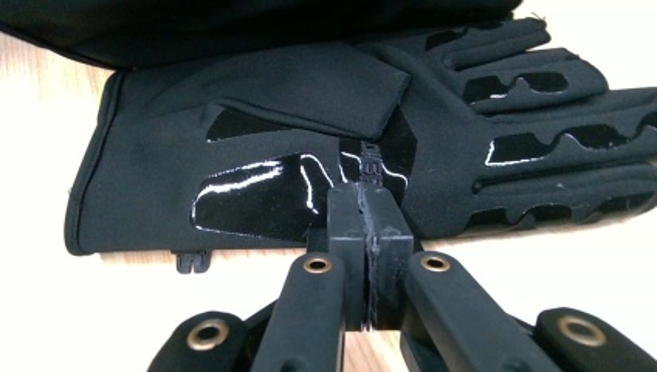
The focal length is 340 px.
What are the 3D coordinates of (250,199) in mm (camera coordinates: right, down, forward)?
(-29, 5, 127)

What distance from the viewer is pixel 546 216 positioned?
120 millimetres

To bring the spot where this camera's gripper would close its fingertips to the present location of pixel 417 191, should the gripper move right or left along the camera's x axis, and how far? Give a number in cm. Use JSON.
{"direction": "right", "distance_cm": 2.4}

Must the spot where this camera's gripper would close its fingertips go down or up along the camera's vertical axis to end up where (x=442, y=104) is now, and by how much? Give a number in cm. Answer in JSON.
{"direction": "up", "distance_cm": 4.1}

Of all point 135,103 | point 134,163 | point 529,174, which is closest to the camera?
point 529,174

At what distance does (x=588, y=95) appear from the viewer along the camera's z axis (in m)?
0.141

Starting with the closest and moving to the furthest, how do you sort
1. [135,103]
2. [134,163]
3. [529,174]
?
[529,174] → [134,163] → [135,103]

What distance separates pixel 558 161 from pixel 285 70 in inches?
4.86

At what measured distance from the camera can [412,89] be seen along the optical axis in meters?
0.155

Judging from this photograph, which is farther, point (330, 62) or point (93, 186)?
point (330, 62)

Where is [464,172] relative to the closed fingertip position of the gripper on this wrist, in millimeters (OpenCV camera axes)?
(41, -11, 10)

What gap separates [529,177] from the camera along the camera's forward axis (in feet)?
0.406

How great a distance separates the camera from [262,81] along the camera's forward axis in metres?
0.163

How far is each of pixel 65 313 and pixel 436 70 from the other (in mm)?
191

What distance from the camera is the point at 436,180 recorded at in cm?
12.3

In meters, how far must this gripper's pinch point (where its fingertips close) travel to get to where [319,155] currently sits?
0.028

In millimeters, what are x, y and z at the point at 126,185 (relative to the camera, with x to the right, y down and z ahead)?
(-82, 0, 136)

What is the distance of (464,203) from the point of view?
122 millimetres

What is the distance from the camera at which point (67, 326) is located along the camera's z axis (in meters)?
0.130

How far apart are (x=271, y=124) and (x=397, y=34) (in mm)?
86

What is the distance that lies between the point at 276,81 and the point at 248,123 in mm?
30

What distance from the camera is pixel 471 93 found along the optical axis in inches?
5.76

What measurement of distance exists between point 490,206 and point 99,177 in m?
0.155

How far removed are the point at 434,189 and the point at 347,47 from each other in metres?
0.093

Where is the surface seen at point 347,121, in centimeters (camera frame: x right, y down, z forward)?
(0.8, -2.7, 14.0)

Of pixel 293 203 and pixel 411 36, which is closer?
pixel 293 203

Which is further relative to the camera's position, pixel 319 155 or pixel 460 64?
pixel 460 64
